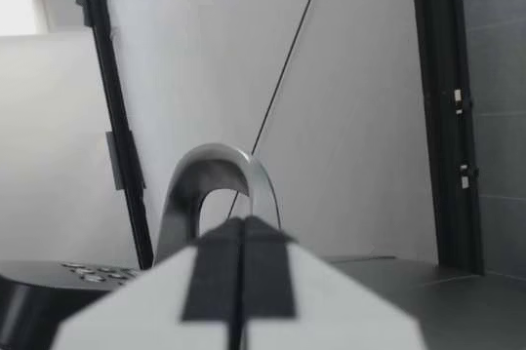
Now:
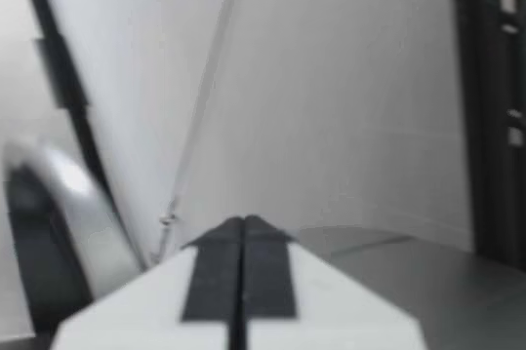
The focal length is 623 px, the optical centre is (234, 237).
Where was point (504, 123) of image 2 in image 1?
[458, 173]
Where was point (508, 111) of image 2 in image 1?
[461, 165]
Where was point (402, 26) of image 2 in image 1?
[393, 115]
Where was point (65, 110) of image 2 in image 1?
[123, 190]
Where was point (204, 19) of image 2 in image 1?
[250, 114]
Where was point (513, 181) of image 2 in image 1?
[465, 213]
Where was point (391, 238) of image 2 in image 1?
[382, 259]
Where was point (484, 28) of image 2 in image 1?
[442, 110]
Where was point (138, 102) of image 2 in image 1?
hidden
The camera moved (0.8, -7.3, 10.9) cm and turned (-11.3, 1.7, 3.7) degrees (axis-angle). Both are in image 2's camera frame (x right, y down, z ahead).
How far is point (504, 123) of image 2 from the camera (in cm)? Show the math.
Match in image 1: (458, 173)
Lens distortion: small
Corrected for the turn = (458, 173) rotated by (11.3, -1.7, -3.7) degrees = (438, 31)
Disparity in y = 31 - 123 = -92 px
Pixels from centre = 31 - 237 = -206 px
Depth = (focal length * move down - pixels from centre * move ahead) / disparity = (623 * (-7.3) - (-206) * 10.9) / (-92) = (-4547.9 - (-2245.4)) / (-92) = -2302.5 / (-92) = 25.0 cm
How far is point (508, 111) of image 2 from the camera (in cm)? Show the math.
Match in image 1: (461, 165)
Lens distortion: small
Corrected for the turn = (461, 165) rotated by (11.3, -1.7, -3.7) degrees = (441, 23)
Disparity in y = 23 - 111 = -88 px
Pixels from centre = 23 - 237 = -214 px
Depth = (focal length * move down - pixels from centre * move ahead) / disparity = (623 * (-7.3) - (-214) * 10.9) / (-88) = (-4547.9 - (-2332.6)) / (-88) = -2215.3 / (-88) = 25.2 cm
